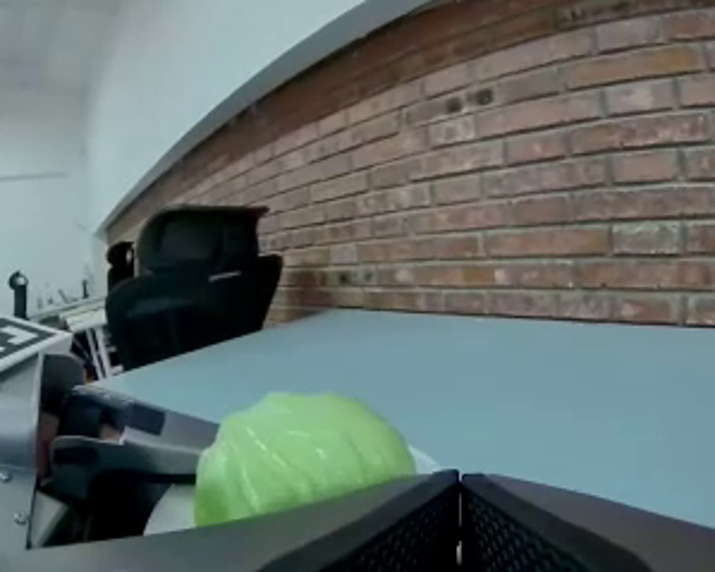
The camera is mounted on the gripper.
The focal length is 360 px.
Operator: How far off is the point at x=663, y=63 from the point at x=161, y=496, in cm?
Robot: 74.1
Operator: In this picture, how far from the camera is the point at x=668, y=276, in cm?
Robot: 42.0
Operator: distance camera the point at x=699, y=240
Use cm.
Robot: 37.9
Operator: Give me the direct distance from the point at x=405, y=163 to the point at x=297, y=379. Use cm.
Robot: 50.4
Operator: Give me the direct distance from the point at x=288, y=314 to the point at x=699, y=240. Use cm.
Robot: 111.8
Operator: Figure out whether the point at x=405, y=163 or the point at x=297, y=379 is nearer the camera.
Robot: point at x=297, y=379
